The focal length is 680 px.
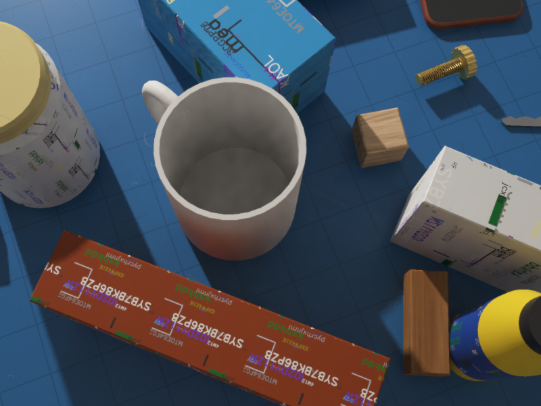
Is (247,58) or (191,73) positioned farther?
(191,73)

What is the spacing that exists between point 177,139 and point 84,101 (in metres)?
0.12

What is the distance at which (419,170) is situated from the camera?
1.570 ft

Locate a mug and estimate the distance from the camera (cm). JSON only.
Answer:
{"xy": [228, 163], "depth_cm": 47.3}

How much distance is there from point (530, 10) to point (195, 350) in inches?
14.44

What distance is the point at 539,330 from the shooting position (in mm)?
318

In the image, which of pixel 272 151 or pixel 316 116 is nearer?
pixel 272 151

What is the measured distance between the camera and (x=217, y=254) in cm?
44.4

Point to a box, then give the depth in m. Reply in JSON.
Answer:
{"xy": [205, 328], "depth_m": 0.353}

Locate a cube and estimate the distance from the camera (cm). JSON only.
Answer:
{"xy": [379, 137], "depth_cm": 45.3}

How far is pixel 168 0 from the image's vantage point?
42.7cm

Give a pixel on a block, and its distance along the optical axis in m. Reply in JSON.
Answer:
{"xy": [426, 323], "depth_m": 0.424}

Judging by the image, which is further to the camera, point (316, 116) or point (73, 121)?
point (316, 116)

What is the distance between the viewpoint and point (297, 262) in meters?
0.46

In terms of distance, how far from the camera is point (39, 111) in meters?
0.36

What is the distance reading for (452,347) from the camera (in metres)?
0.42

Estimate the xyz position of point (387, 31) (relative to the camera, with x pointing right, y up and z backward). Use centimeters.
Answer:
(8.8, 12.9, -51.0)

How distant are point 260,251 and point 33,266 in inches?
6.01

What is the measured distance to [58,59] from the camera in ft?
1.63

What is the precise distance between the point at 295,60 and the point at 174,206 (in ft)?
0.39

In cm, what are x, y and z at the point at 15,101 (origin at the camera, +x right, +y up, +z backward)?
(-13.3, 5.3, -35.2)
